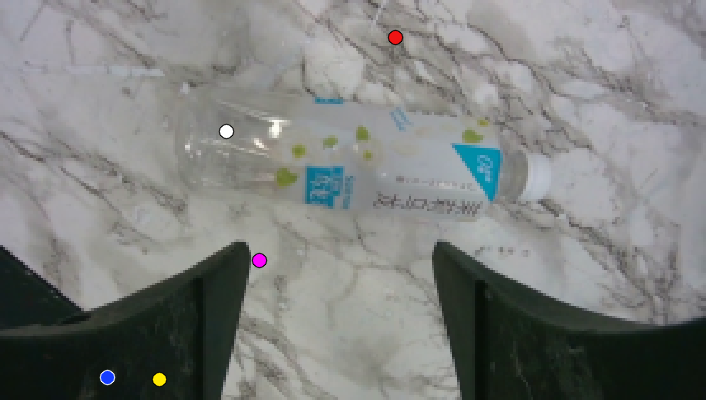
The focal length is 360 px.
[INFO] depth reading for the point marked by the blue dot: 64 mm
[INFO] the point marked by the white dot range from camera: 185 mm
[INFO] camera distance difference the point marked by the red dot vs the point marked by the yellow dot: 150 mm
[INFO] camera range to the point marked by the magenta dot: 264 mm
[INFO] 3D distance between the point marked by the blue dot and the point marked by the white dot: 140 mm
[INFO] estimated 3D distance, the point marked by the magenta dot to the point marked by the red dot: 180 mm
